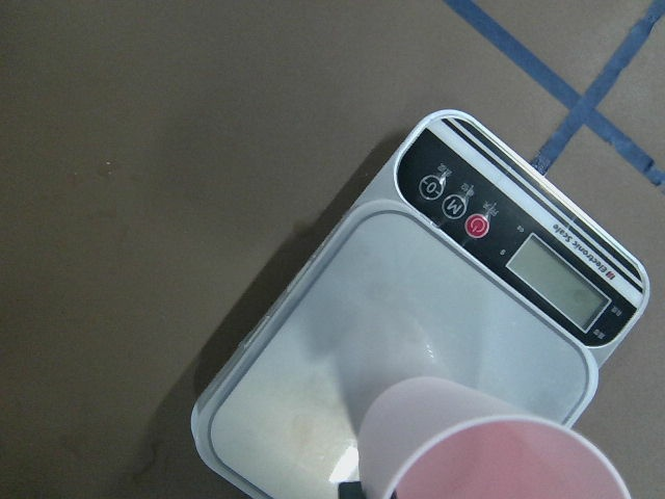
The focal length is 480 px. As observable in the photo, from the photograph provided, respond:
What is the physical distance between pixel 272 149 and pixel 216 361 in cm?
11.2

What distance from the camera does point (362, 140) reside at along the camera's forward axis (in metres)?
0.248

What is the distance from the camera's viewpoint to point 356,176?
24.9 centimetres

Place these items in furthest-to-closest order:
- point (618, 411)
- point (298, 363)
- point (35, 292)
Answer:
1. point (618, 411)
2. point (35, 292)
3. point (298, 363)

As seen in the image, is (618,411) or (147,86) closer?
(147,86)

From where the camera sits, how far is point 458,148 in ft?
0.763

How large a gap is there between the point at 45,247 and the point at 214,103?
0.363ft

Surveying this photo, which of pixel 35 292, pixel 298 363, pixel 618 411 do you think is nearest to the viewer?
pixel 298 363

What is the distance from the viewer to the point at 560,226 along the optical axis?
9.36 inches

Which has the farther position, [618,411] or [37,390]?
[618,411]

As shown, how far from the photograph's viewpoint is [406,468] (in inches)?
5.86

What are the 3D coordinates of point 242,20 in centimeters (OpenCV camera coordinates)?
(-4.5, -11.5, 24.0)

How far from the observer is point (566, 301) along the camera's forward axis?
0.240m

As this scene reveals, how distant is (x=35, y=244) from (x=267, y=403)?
140 mm

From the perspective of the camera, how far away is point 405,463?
15.0 cm

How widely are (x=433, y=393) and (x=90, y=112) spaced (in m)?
0.209

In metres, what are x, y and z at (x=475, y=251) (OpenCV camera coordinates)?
(0.069, -0.001, 0.235)

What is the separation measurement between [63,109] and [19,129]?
24 mm

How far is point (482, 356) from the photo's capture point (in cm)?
22.5

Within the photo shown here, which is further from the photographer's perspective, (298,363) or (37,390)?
(37,390)

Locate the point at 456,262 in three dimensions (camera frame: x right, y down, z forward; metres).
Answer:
(0.057, 0.005, 0.221)

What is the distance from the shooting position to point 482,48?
249 mm

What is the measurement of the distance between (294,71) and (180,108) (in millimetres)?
60
